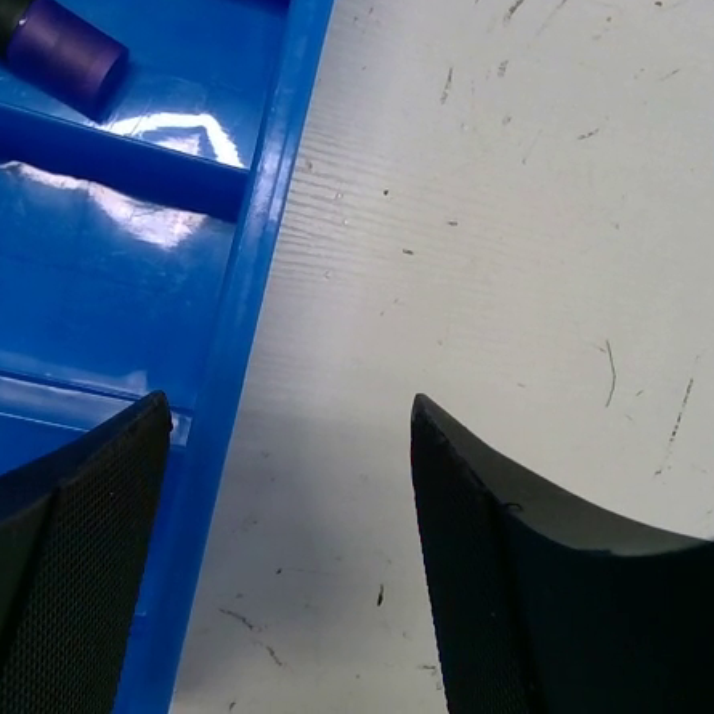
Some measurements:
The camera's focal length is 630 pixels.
After a 5 cm push forward along its pointing axis, is the end effector still shy of the blue tray at (23,265)?
Yep.
How much does the wrist need to advance for the fingertips to be even with the purple-ended highlighter at (5,15) in centimetres? Round it.
13
How much do the fingers need to go left or right to get in line with the purple-ended highlighter at (5,15) in centimetres? Round it. Use signs: + is left.
+10
how far left-right is the blue tray at (23,265) relative to the hand
Measure in centimetres. Round it. Positive means left.
+10
